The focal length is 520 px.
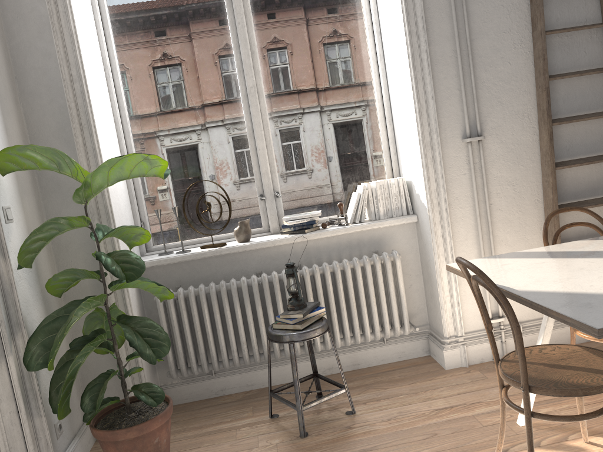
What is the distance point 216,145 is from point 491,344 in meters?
2.12

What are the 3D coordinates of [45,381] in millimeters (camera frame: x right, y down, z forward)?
(-1243, 735, 2536)

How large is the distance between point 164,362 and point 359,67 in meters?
2.29

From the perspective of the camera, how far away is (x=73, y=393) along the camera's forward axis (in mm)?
2857

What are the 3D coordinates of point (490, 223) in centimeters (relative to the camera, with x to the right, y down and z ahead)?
(112, -4, 310)

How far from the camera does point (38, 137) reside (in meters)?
2.82

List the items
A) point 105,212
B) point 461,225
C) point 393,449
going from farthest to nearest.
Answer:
point 461,225
point 105,212
point 393,449

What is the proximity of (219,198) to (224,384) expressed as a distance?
3.94 feet

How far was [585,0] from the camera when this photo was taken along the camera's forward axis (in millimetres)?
3068

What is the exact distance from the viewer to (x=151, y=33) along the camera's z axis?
3308 mm

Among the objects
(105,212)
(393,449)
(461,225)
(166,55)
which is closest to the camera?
(393,449)

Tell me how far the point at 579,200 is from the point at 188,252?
7.92 ft

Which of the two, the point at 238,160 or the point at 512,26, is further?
the point at 238,160

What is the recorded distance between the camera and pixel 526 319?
10.6 ft

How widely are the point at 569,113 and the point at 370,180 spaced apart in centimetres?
127

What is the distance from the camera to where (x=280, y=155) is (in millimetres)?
3473

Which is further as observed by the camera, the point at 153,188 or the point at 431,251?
the point at 153,188

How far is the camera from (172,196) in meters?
3.42

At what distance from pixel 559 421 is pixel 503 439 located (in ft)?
1.32

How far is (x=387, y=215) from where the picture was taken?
3.36 meters

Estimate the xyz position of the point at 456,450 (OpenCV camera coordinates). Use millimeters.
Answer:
(689, 982, 2328)

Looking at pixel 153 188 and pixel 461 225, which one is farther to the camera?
pixel 153 188

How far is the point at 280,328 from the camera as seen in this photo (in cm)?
278
